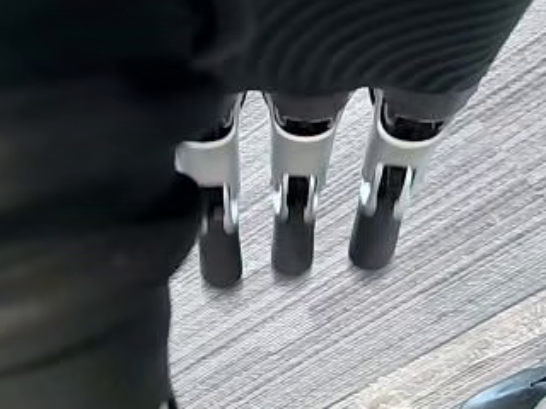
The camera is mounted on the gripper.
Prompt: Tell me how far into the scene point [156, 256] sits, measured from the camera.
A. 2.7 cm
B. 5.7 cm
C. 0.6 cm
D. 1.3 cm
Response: B

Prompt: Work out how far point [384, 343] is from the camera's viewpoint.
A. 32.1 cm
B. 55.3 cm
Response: B

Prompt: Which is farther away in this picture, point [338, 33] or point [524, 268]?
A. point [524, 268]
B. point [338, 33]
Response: A

